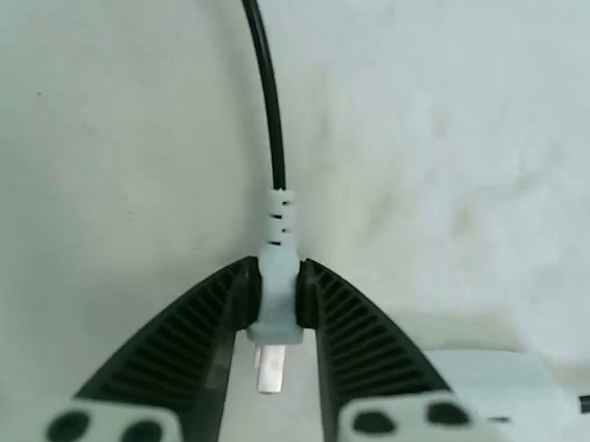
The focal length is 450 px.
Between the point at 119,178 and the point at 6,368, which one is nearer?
the point at 119,178

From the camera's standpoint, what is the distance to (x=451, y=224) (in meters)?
0.12

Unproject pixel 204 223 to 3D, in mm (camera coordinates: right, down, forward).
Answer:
(-26, 1, 128)

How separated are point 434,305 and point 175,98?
0.09 meters

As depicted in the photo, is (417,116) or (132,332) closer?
(417,116)

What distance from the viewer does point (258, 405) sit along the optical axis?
14.4 cm

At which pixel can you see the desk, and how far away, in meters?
(90, 129), 0.122 meters

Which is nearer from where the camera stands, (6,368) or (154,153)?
(154,153)

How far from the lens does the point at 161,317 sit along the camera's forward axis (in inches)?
4.07

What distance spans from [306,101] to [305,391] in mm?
88

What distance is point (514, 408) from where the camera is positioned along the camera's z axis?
0.13 metres

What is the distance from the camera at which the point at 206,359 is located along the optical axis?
93mm

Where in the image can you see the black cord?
(266, 99)

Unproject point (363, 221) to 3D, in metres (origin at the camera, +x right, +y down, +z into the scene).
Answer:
(0.019, 0.000, 0.124)

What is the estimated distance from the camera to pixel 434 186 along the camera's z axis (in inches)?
4.71

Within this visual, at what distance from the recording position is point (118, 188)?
0.13m

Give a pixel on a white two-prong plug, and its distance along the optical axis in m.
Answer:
[278,294], 0.125 m

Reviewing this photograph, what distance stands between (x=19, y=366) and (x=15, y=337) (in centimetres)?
1.1

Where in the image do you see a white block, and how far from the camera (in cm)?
[492,376], 12.8 cm

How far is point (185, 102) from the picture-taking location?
118 mm

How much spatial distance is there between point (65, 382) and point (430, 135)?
136mm
